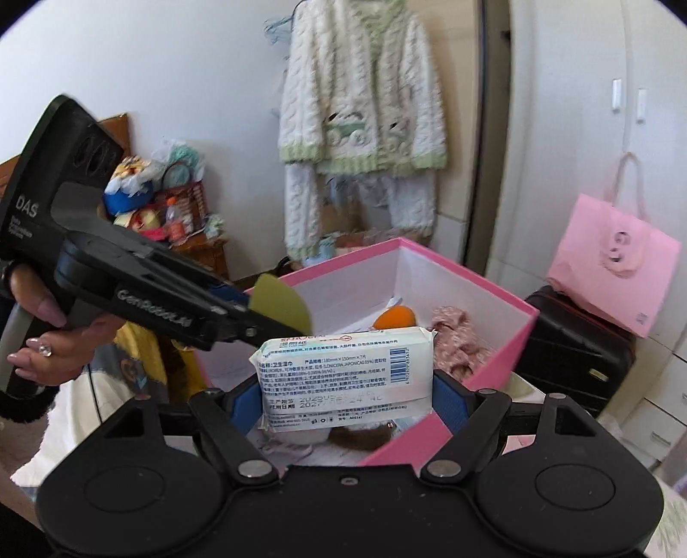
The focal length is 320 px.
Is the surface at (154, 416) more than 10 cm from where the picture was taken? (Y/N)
N
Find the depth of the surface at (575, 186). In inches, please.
It's about 26.2 in away.
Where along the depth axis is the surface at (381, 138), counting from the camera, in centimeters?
The camera is 89.7 cm from the surface at (381, 138).
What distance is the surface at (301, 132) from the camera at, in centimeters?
That's 78.8 cm.
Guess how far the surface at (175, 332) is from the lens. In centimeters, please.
About 11.6 cm.
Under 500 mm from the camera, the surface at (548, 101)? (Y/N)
N
